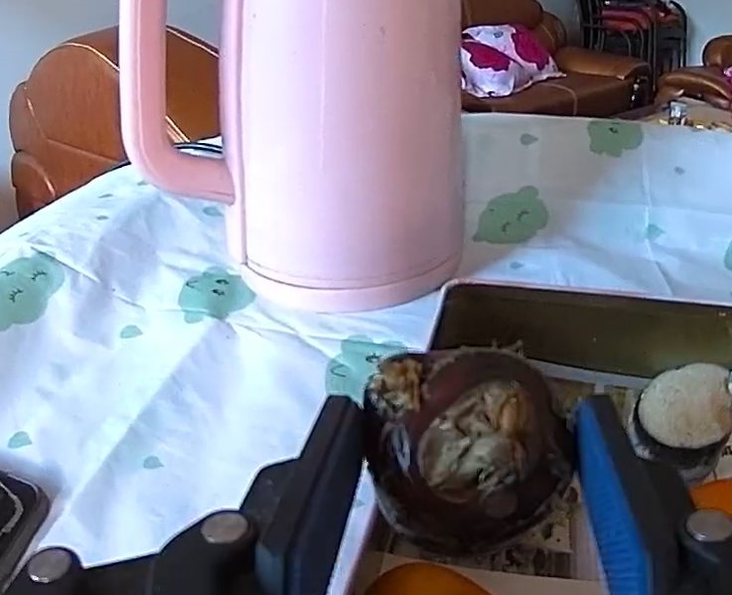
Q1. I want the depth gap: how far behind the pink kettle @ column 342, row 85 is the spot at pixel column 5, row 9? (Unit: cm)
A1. 145 cm

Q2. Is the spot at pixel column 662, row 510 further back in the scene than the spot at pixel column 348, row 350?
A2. no

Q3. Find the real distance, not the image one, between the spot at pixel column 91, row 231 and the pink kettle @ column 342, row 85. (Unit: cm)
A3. 19 cm

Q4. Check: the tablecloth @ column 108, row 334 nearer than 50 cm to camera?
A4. yes

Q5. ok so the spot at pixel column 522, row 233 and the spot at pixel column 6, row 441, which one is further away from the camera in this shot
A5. the spot at pixel column 522, row 233

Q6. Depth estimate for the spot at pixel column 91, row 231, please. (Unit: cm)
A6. 35 cm

